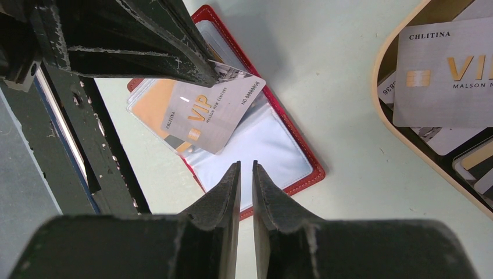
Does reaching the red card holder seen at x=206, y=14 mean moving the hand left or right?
Left
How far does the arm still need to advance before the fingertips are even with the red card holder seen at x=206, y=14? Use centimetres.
~11.0cm
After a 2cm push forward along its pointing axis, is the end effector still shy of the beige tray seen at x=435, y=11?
Yes
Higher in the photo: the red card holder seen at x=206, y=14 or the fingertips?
The red card holder seen at x=206, y=14
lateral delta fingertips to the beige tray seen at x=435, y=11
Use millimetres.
98mm right
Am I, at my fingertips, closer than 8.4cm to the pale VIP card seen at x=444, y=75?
No
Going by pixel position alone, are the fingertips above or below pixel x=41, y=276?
Above
